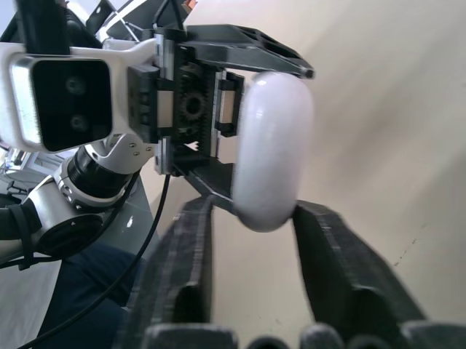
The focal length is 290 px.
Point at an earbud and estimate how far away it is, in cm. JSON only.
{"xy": [277, 108], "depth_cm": 7.8}
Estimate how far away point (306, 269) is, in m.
0.078
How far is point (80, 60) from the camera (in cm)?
12.2
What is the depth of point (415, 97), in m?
0.191
